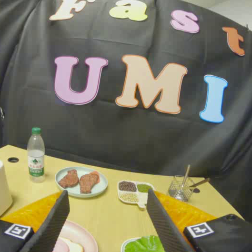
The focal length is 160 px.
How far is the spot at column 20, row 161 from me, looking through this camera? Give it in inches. 23.8 inches
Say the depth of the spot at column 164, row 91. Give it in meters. 0.808 meters
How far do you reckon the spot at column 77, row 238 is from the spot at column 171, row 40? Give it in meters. 1.087 meters
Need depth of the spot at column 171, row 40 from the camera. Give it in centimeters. 76.6 centimeters
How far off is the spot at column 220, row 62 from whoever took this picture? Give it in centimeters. 77.5 centimeters
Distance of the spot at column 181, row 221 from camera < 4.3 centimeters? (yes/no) no
